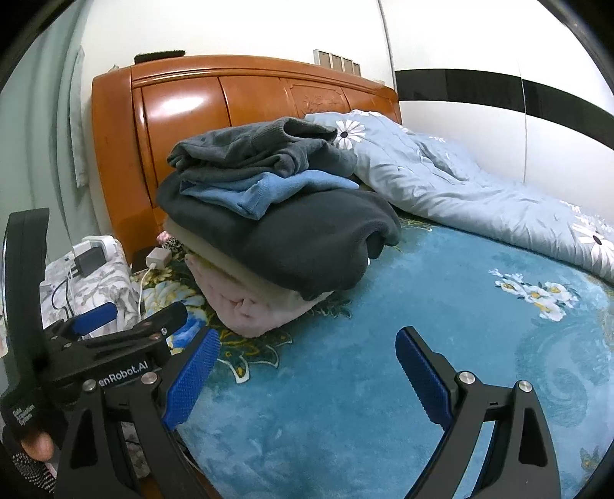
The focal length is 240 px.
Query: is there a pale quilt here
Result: Yep
